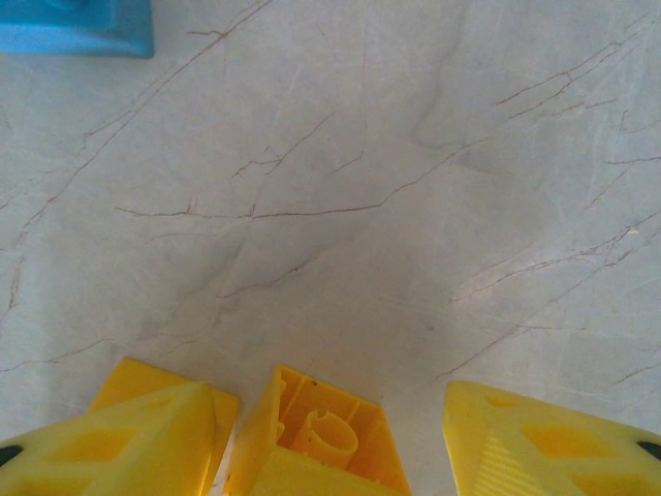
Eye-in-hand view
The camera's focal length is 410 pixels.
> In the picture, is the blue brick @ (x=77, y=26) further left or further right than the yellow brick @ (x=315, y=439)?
Left
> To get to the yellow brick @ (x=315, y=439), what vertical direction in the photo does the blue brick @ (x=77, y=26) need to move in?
Down
